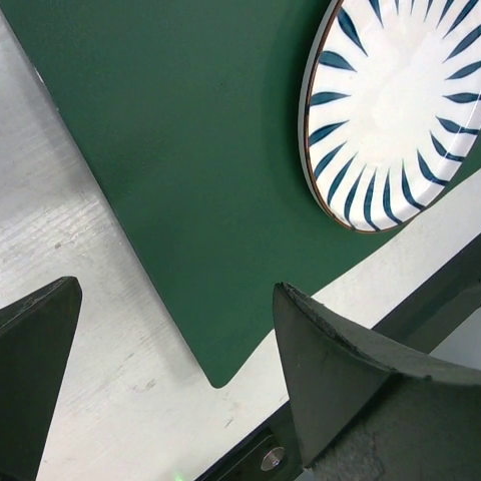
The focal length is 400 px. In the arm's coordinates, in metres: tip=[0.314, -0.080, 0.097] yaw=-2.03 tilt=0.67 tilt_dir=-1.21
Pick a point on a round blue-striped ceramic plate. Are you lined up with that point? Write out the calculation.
Round blue-striped ceramic plate: at (403, 72)
Going straight down, the gripper lands at: (108, 220)
Offset right in the image ~ 0.218 m
Offset up in the image ~ 0.076 m
Image right, in the arm's axes = (cos(yaw), sin(yaw)) = (cos(-2.03), sin(-2.03)) = (-0.443, -0.896)
Image up, in the arm's axes = (-sin(yaw), cos(yaw)) = (0.896, -0.443)
Move = offset right * image right + offset up * image up = 0.218 * (-0.443, -0.896) + 0.076 * (0.896, -0.443) = (-0.028, -0.229) m
New position = tip + move = (0.314, -0.080) + (-0.028, -0.229) = (0.286, -0.309) m
Length of the move = sqrt((-0.028)**2 + (-0.229)**2) = 0.231 m
Lined up (within 0.02 m)? 0.231 >= 0.02, so no
